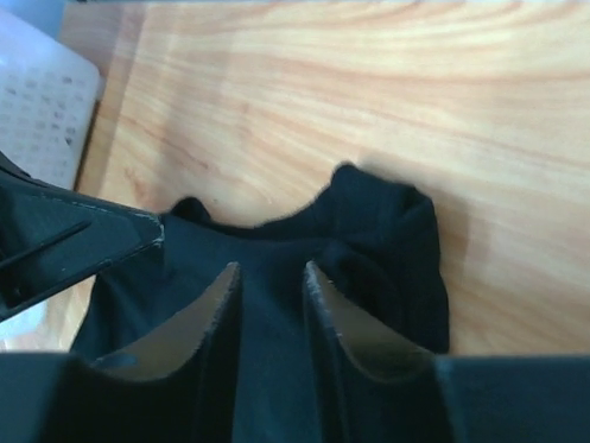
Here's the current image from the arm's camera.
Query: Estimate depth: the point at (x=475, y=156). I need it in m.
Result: That's 0.144 m.
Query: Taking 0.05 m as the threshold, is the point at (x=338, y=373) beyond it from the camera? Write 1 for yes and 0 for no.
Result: 1
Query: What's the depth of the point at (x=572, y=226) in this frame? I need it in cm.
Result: Its depth is about 12.2 cm.
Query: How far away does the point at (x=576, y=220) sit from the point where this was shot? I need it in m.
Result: Depth: 0.122 m.
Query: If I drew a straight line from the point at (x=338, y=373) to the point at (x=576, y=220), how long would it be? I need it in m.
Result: ~0.086 m
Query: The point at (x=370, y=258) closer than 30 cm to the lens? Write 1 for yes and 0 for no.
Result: 1
